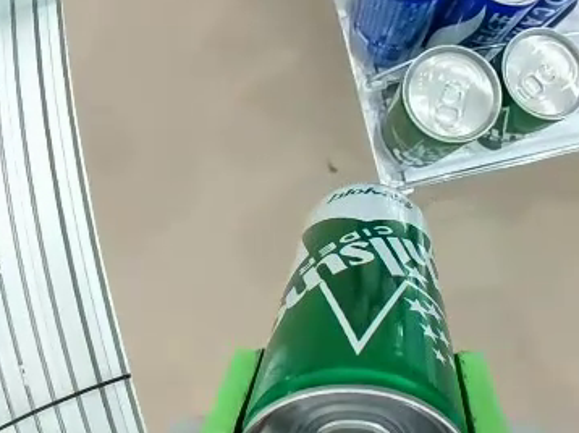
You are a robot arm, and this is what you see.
<question>closer one? the spot at (282, 55) / the green can seen at (356, 335)</question>
<answer>I'd say the green can seen at (356, 335).</answer>
<question>So how far is the green can seen at (356, 335) from the spot at (282, 55)?</question>
<answer>My estimate is 35.0 centimeters.</answer>
<question>What is the distance between the camera and the spot at (280, 414)?</question>
<answer>Close to 10.2 centimeters.</answer>
<question>Find the distance between the spot at (296, 230) and the camera.</question>
<answer>42.5 centimeters from the camera.</answer>
